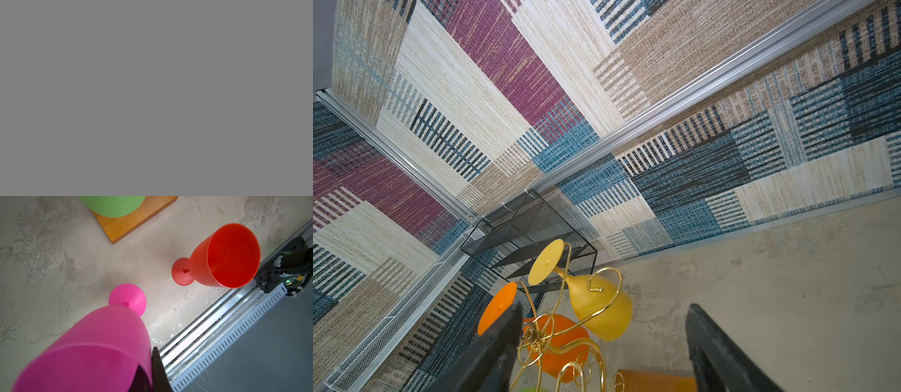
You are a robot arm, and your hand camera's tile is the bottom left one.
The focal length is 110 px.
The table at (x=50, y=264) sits 0.279 meters from the camera.
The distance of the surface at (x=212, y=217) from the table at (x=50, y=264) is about 0.458 meters.
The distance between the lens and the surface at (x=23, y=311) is 0.277 meters.
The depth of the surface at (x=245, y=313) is 0.342 meters.
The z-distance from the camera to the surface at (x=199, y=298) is 0.325 meters.
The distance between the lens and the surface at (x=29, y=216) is 0.271 meters.
